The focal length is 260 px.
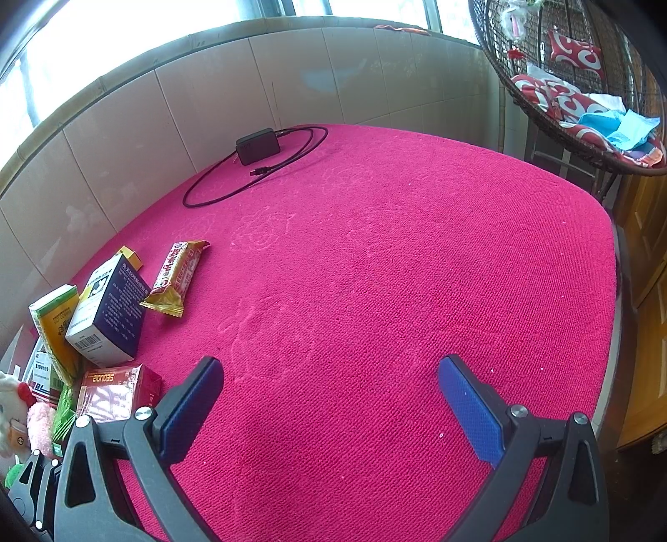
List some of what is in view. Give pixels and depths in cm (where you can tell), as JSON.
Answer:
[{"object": "black charger", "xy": [256, 145], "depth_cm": 34.8}, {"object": "wicker hanging chair", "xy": [583, 83]}, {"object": "tiled wall", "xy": [124, 138]}, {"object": "candy bar", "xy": [176, 277], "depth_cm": 17.5}]

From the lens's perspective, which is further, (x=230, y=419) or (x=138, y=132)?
(x=138, y=132)

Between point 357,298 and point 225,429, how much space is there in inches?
4.14

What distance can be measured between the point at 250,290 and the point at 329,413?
0.102 meters

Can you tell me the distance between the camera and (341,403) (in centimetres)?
11.0

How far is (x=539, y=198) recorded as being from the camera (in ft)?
0.569

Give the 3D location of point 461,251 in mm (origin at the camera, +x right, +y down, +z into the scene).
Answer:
(87, -21, 154)

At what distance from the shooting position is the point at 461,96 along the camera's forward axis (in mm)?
882

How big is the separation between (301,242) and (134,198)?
396 millimetres

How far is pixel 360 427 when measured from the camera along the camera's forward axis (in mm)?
101

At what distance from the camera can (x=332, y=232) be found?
19.6 cm

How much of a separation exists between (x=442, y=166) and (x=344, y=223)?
0.136 m

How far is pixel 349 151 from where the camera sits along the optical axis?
30.6 cm

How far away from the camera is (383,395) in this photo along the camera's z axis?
0.355ft

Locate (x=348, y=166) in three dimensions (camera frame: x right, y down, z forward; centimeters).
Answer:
(2.1, -13.3, 27.2)

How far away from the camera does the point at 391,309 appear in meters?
0.138

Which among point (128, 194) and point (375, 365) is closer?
point (375, 365)

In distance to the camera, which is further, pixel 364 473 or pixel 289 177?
pixel 289 177
